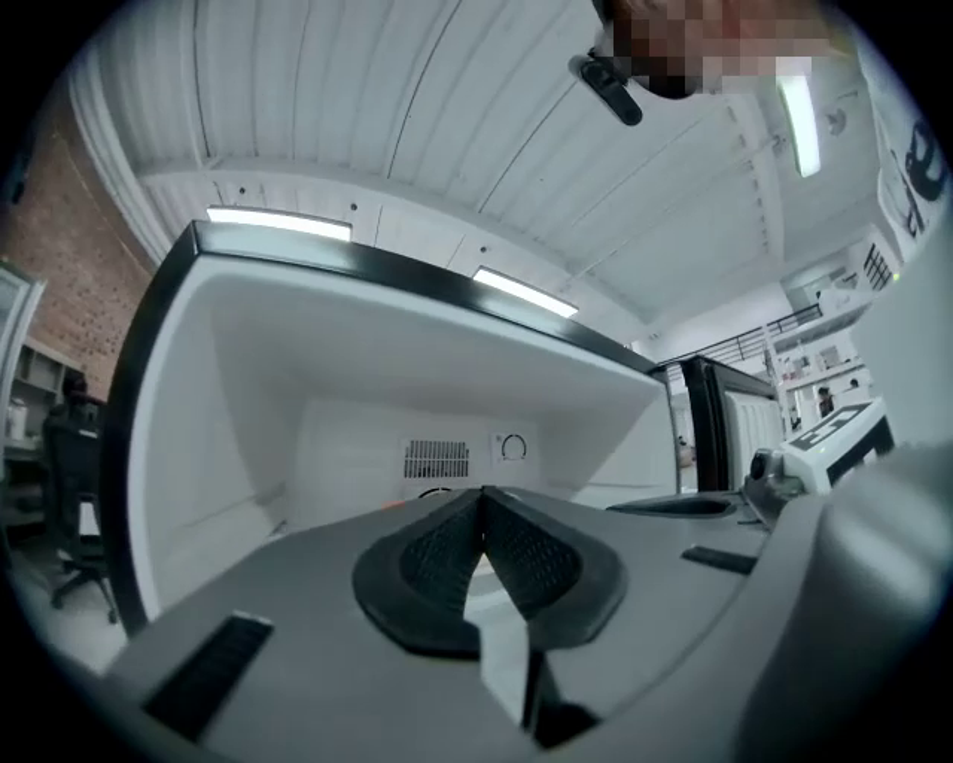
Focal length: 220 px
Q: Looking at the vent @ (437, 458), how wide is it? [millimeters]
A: 51 millimeters.
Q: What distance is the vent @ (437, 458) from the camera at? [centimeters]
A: 27.9 centimeters.
